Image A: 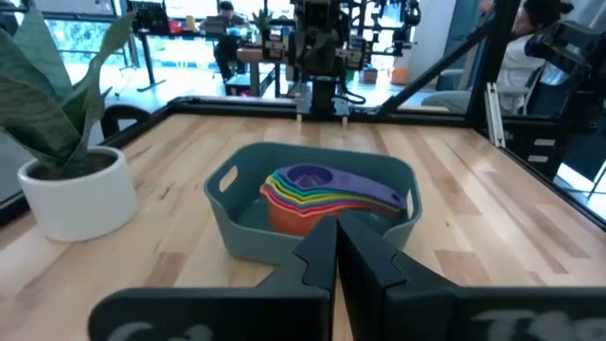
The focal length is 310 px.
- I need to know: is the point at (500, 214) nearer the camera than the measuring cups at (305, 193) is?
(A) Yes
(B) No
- (B)
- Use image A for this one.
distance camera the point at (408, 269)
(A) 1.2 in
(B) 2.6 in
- (B)
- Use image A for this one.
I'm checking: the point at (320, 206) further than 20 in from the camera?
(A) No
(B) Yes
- (A)
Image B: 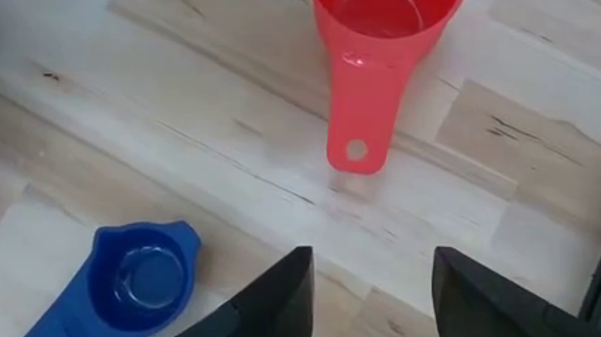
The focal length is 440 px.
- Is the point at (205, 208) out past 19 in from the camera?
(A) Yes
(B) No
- (B)
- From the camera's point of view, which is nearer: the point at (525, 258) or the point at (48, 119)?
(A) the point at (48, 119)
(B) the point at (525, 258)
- (B)
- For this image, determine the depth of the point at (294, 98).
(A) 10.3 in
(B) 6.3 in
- (A)
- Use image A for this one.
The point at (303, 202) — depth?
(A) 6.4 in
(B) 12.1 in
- (B)
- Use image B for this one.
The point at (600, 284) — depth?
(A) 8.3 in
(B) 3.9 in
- (A)
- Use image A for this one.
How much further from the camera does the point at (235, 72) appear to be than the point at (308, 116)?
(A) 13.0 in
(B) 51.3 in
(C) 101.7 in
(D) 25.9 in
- (C)
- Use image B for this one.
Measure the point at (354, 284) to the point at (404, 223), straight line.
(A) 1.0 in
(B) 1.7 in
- (B)
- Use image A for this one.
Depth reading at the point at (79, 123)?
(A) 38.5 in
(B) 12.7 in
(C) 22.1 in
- (B)
